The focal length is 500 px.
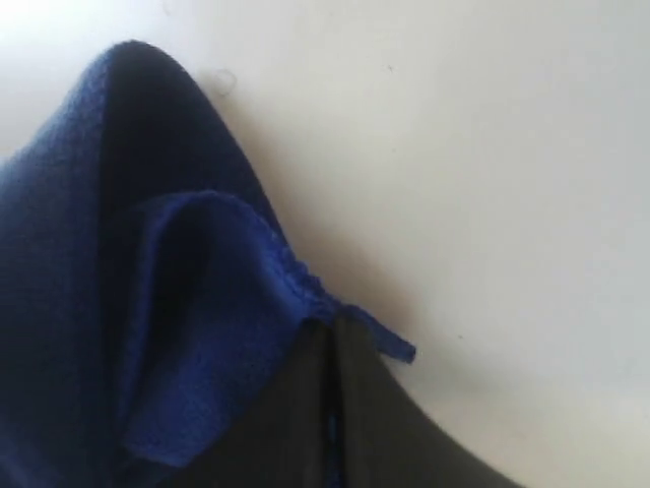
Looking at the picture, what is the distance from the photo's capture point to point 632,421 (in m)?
0.118

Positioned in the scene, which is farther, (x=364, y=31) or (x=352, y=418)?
(x=364, y=31)

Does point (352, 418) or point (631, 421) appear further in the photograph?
point (631, 421)

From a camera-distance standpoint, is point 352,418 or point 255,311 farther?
point 255,311

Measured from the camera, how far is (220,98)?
16.1 cm

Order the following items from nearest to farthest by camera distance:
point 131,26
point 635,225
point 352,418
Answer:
point 352,418 → point 635,225 → point 131,26

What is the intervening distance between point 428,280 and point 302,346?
0.050 meters

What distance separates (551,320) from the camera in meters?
0.125

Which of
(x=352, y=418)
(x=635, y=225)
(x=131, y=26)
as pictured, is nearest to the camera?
(x=352, y=418)

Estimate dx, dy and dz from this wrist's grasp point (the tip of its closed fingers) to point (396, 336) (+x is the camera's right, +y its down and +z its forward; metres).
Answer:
(0.018, -0.001, 0.014)

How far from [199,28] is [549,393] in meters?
0.147

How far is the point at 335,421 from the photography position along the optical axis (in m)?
0.101

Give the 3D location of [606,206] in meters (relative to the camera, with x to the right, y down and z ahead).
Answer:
(0.067, -0.003, 0.120)

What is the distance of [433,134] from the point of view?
135 mm

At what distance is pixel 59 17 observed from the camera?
182 mm

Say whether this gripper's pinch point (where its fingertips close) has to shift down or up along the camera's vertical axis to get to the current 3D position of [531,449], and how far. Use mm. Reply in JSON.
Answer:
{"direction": "down", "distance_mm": 25}

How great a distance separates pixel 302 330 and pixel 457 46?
0.275 ft

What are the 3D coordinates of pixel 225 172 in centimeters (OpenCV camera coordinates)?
(-2.8, -1.4, 14.6)

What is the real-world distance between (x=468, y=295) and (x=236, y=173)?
73 mm

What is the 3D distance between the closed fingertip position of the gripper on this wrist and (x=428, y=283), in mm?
35

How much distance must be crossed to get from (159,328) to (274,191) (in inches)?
2.04

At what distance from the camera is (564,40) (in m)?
0.122

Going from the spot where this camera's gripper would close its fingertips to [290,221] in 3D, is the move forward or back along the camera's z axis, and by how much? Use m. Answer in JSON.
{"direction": "forward", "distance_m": 0.032}

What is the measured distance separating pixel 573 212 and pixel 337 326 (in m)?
0.064

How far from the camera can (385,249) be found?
14.1 cm

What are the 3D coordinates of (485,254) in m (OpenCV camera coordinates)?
(0.042, 0.009, 0.130)

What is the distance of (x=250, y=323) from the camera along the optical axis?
14.1 cm
